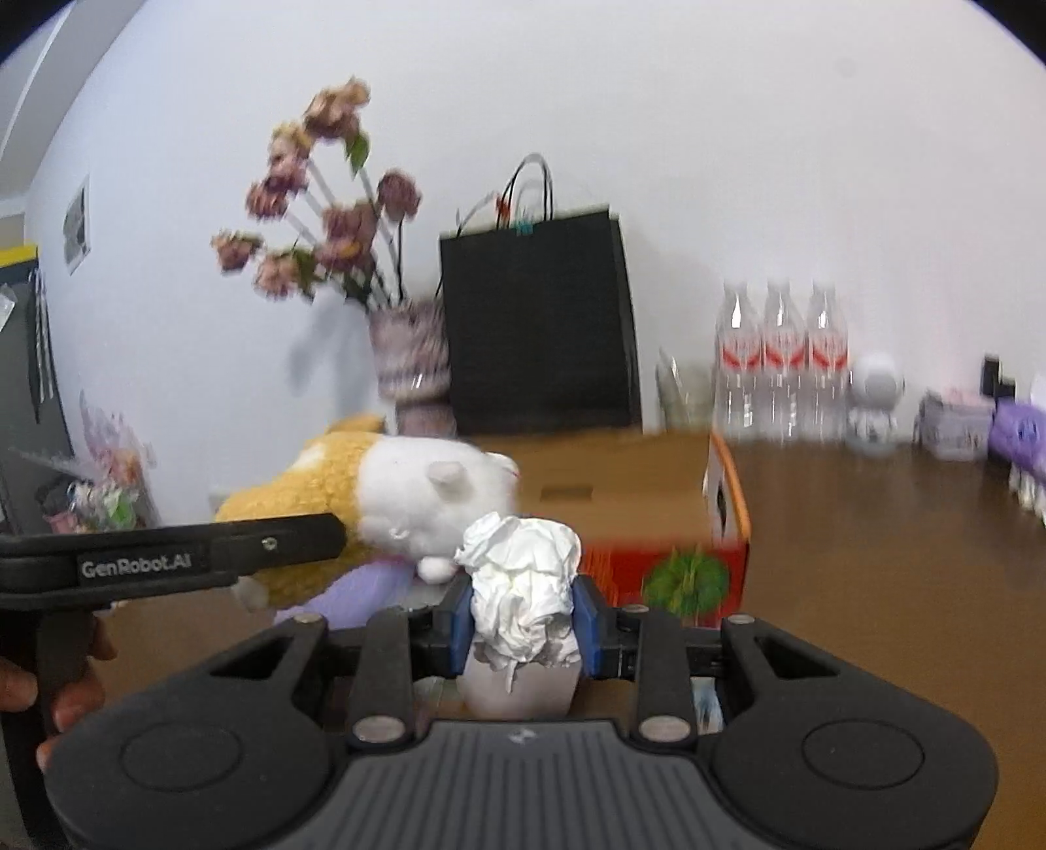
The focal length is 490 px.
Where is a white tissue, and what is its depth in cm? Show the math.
Position in the image: (521, 565)
Edges: (508, 516), (549, 665)
Apparent span = √((549 − 508)² + (665 − 516)²) = 155 px
True span ≈ 4.3 cm
Distance from the camera = focal length × true span / apparent span = 490 × 4.3 / 155 = 13.6 cm
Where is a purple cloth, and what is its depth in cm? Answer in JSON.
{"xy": [376, 586], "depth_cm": 32.6}
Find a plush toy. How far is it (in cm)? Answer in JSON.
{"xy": [404, 497], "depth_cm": 18.3}
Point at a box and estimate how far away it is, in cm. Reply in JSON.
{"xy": [652, 506], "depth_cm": 49.5}
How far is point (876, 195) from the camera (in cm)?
46.5
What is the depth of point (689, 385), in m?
0.655
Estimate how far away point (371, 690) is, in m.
0.065
